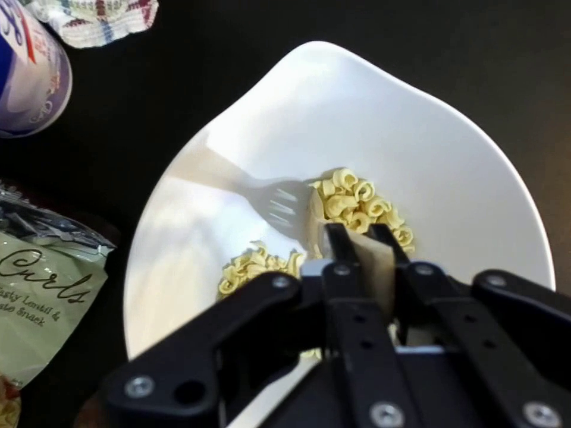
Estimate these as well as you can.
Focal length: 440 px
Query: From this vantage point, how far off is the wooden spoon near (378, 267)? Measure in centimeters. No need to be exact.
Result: roughly 14 cm
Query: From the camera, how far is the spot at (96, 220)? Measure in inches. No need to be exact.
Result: roughly 15 in
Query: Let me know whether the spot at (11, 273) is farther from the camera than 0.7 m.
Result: no
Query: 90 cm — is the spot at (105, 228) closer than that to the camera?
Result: yes
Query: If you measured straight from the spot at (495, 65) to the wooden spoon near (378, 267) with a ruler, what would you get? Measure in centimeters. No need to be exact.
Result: roughly 43 cm
